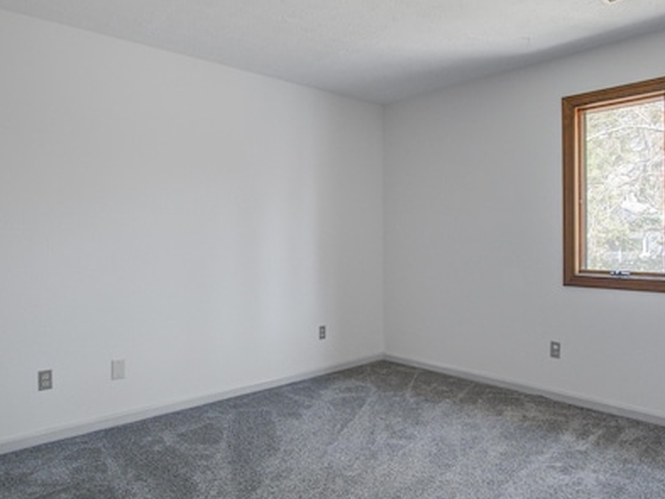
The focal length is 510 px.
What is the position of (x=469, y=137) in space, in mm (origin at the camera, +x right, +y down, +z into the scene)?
(1160, -940, 4187)

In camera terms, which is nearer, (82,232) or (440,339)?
(82,232)

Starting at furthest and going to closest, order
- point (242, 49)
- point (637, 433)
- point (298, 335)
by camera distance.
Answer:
point (298, 335), point (242, 49), point (637, 433)

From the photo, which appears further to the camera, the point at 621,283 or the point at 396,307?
the point at 396,307

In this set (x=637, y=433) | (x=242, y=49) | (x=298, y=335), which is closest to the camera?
(x=637, y=433)

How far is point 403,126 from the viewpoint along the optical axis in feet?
15.7

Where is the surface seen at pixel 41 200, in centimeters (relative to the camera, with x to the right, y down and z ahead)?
(-169, -29, 315)

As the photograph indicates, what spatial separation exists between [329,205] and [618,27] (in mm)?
2603

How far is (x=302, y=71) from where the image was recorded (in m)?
4.02

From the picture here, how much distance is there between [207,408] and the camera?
12.1 ft

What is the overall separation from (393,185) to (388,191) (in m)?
0.09

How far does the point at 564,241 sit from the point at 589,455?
1.50 metres

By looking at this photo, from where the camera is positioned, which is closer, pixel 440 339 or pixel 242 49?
pixel 242 49

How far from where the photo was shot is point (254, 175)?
13.4 feet

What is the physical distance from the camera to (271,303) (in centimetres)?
421

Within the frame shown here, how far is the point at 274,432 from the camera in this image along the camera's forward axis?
3.21m

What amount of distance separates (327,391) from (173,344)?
47.2 inches

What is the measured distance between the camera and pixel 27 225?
10.2 ft

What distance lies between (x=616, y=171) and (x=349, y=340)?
2661mm

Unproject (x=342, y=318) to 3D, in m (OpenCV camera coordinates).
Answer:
(0.11, 0.63, 4.71)

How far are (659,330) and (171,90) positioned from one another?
3.62 m

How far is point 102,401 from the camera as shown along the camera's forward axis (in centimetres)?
337

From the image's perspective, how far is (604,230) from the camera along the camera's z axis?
11.3 ft
